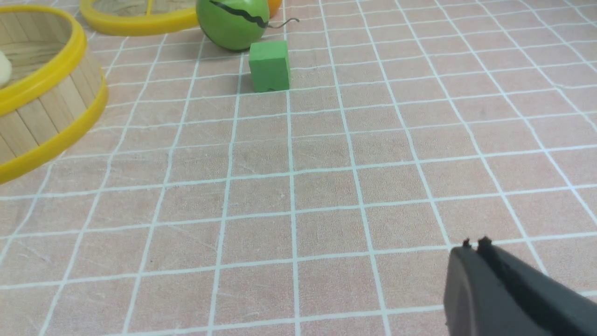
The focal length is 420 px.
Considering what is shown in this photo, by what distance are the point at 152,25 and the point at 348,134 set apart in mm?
300

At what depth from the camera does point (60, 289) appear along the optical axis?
0.845ft

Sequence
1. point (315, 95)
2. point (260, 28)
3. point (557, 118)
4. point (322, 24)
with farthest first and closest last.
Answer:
point (322, 24) > point (260, 28) > point (315, 95) > point (557, 118)

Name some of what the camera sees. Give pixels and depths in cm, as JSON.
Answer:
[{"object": "steamer", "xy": [42, 107], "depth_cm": 33.0}]

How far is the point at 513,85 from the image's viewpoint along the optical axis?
0.38 meters

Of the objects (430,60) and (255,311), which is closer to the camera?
(255,311)

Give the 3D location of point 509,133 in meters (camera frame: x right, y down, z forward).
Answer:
(0.156, -0.033, 0.330)

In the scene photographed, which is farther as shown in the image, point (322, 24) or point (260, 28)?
point (322, 24)

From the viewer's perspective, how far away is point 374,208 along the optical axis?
0.28m

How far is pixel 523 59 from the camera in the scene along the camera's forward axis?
40.5cm

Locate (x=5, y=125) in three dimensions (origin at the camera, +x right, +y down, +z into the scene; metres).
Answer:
(-0.222, -0.037, 0.312)

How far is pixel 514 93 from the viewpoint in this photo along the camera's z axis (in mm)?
367

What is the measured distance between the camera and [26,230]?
0.961ft

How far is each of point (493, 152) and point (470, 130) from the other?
0.095ft

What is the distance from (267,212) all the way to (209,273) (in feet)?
0.19

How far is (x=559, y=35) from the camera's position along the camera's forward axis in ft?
1.42

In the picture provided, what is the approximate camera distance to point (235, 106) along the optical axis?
0.39 m

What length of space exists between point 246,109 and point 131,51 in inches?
7.51
